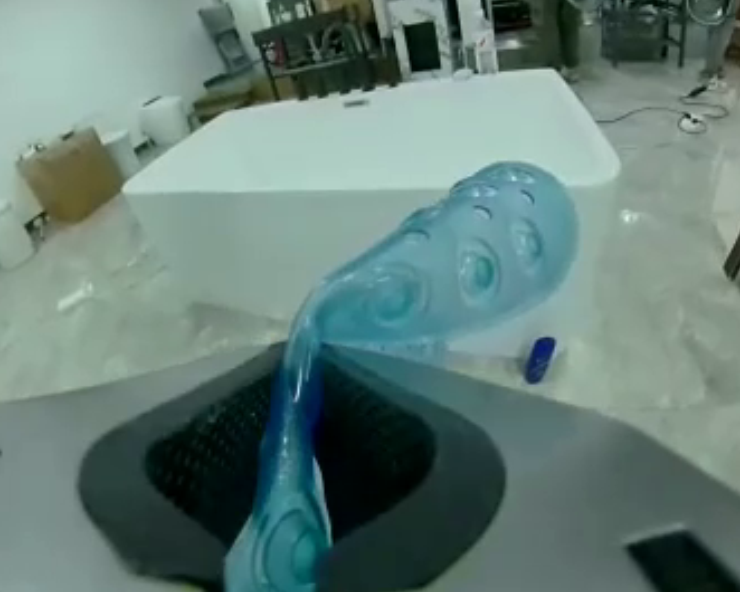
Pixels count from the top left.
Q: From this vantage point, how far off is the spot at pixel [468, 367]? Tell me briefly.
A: Along the camera's viewing axis, the spot at pixel [468, 367] is 99.7 centimeters out.
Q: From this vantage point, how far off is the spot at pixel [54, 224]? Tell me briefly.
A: Along the camera's viewing axis, the spot at pixel [54, 224] is 222.2 centimeters out.
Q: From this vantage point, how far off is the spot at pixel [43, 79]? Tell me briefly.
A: Along the camera's viewing axis, the spot at pixel [43, 79] is 179.7 centimeters out.
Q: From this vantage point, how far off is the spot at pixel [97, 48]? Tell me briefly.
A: Along the camera's viewing axis, the spot at pixel [97, 48] is 212.9 centimeters out.
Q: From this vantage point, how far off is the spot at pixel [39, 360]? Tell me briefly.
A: Along the camera's viewing axis, the spot at pixel [39, 360] is 119.3 centimeters out.
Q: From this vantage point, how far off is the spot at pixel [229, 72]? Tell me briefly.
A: Along the camera's viewing axis, the spot at pixel [229, 72] is 380.3 centimeters out.
